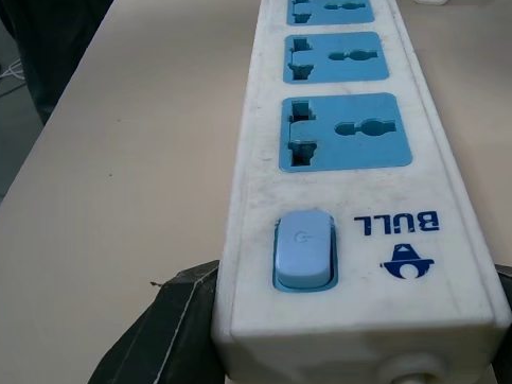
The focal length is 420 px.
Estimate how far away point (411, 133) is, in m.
0.104
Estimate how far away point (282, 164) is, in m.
0.099
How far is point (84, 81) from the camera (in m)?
0.194
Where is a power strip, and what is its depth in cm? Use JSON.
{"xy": [353, 181], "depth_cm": 9.4}
